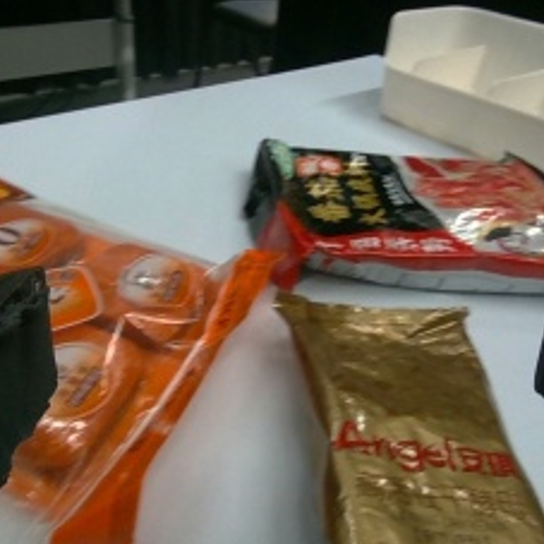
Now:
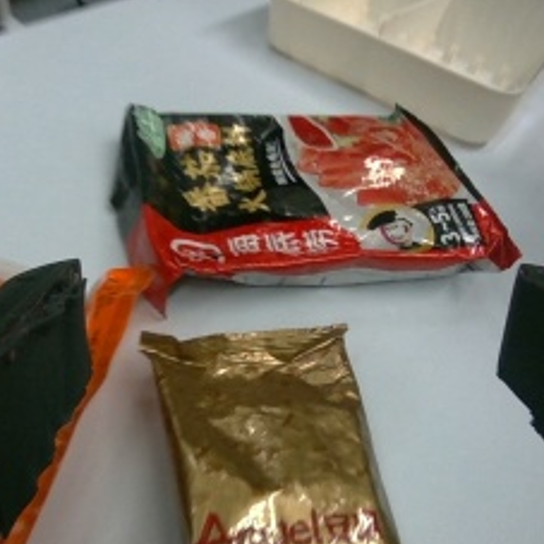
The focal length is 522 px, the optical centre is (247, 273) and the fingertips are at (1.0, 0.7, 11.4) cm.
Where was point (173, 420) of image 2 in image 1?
[308, 351]
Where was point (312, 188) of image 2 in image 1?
[428, 207]
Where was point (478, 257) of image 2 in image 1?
out of view
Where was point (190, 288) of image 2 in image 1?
[313, 281]
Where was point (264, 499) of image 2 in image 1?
[399, 420]
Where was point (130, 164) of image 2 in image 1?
[264, 180]
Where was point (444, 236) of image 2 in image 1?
out of view
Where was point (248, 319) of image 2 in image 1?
[370, 301]
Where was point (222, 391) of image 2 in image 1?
[350, 346]
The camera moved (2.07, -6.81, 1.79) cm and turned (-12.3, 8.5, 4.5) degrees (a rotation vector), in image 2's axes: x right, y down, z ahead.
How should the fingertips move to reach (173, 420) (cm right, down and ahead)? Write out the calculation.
Match in image 1: (308, 351)
Lens distortion: small
With the camera's turn undone = (308, 351) rotated by (12.3, -8.5, -4.5) degrees = (231, 236)
Disparity in y = 236 − 420 = -184 px
Pixels from centre = 236 − 273 = -37 px
Depth = (focal length × move down − pixels from centre × move ahead) / disparity = (522 × (-6.81) − (-37) × 1.79) / (-184) = (-3554.82 − (-66.23)) / (-184) = -3488.59 / (-184) = 19.0 cm
Right of the camera = (x − centre x) × depth / focal length = (173 − 247) × 19.0 / 522 = -2.7 cm
Down from the camera = (y − centre y) × depth / focal length = (420 − 273) × 19.0 / 522 = 5.4 cm
From the fingertips = (right, down, depth) − fingertips = (-2.7, 5.4, 19.0) − (1.0, 0.7, 11.4) = (-3.7, 4.7, 7.6) cm
Would the fingertips close on that exact spot? no
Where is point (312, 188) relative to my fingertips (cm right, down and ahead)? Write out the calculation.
Match in image 1: (428, 207)
Lens distortion: small
With the camera's turn undone = (428, 207) rotated by (12.3, -8.5, -4.5) degrees = (342, 82)
Disparity in y = 82 − 188 = -106 px
Pixels from centre = 82 − 273 = -191 px
Depth = (focal length × move down − pixels from centre × move ahead) / disparity = (522 × (-6.81) − (-191) × 1.79) / (-106) = (-3554.82 − (-341.89)) / (-106) = -3212.93 / (-106) = 30.3 cm
Right of the camera = (x − centre x) × depth / focal length = (312 − 247) × 30.3 / 522 = 3.8 cm
Down from the camera = (y − centre y) × depth / focal length = (188 − 273) × 30.3 / 522 = -4.9 cm
From the fingertips = (right, down, depth) − fingertips = (3.8, -4.9, 30.3) − (1.0, 0.7, 11.4) = (2.8, -5.6, 18.9) cm
Would the fingertips close on that exact spot? no
